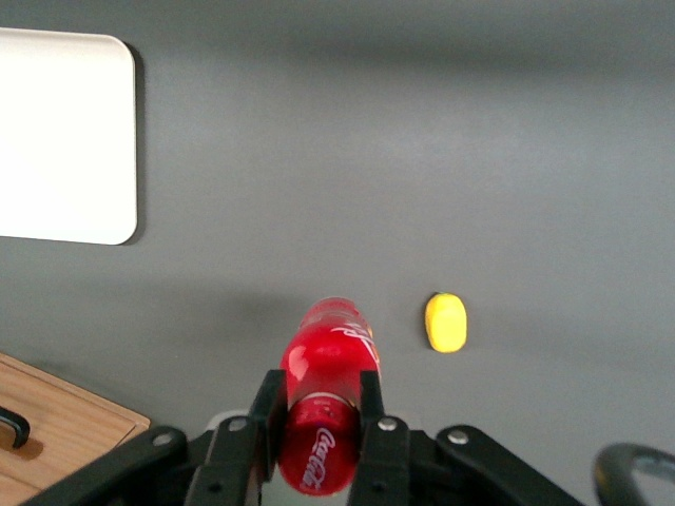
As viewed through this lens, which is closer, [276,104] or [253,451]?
[253,451]

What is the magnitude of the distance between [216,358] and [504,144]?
48.8cm

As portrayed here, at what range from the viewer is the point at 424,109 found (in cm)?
51.3

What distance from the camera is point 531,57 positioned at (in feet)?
1.637

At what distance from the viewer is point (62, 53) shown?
0.514 m

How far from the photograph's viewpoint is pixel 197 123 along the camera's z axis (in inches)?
20.69

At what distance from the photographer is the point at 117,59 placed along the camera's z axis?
0.512m

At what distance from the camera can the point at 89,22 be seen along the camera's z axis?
509mm

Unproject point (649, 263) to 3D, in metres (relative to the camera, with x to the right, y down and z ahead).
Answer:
(0.408, 0.013, 0.536)

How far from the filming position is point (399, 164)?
52.6 cm

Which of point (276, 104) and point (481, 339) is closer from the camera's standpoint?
point (276, 104)

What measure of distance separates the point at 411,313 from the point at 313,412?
440 millimetres

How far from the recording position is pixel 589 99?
505 millimetres

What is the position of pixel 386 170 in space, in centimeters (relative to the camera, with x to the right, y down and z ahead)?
(5.7, -10.8, 52.7)

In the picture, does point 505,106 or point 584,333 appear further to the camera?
point 584,333

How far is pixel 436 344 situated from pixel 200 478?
1.551 feet

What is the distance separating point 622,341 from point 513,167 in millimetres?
288

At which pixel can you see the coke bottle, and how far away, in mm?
[327, 358], 182 mm
